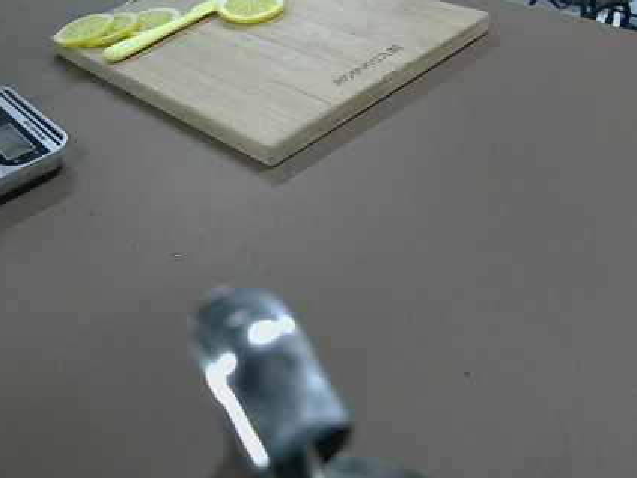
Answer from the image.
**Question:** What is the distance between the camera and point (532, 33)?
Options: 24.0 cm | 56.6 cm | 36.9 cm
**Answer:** 56.6 cm

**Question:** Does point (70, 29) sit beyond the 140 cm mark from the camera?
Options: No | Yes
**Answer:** No

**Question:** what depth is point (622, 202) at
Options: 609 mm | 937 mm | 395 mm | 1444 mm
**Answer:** 395 mm

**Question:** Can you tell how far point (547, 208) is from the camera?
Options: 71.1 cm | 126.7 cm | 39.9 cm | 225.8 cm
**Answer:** 39.9 cm

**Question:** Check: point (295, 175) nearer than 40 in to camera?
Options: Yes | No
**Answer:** Yes

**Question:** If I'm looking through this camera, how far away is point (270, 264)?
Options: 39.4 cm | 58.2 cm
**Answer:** 39.4 cm

